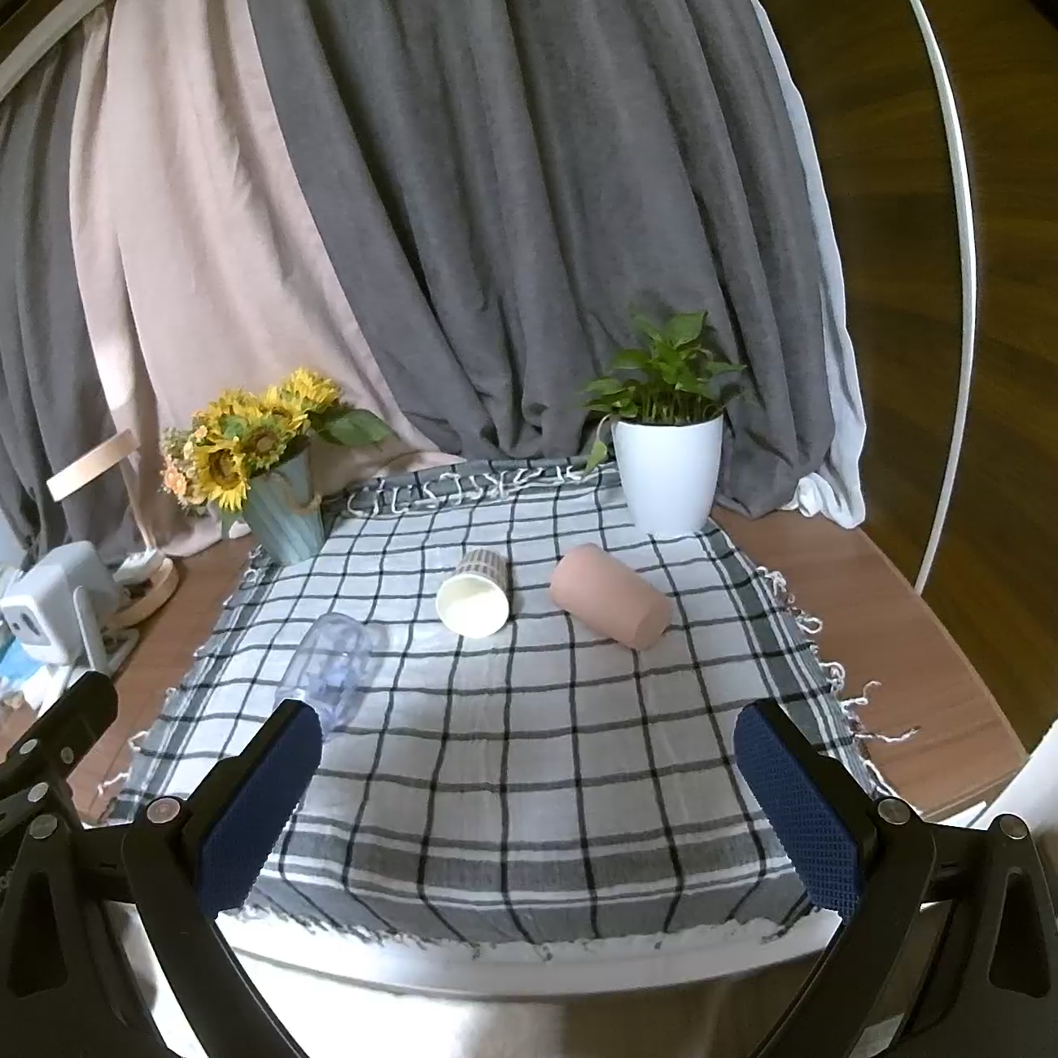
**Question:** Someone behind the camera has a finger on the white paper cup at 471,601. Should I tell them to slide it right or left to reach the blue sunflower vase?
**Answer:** Left

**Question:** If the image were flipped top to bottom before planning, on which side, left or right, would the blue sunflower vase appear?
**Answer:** Left

